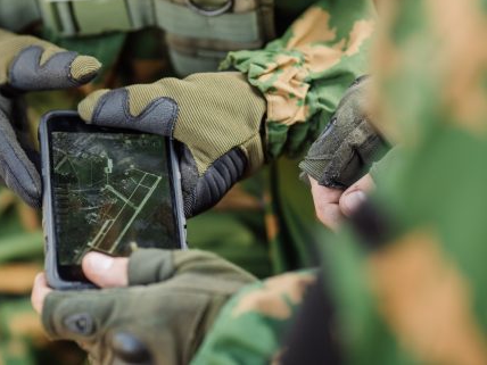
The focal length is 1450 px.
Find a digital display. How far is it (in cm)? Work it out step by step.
Location: (110, 196)
Opposite edges: (74, 278), (125, 133)
Size in pixels = √((125 - 74)² + (278 - 133)²) = 154 px
Actual size ≈ 12.4 cm
Depth = focal length × actual size / size in pixels = 1450 × 12.4 / 154 = 116.8 cm
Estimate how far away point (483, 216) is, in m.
0.761
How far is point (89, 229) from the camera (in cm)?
114.0
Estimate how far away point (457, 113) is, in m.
0.772
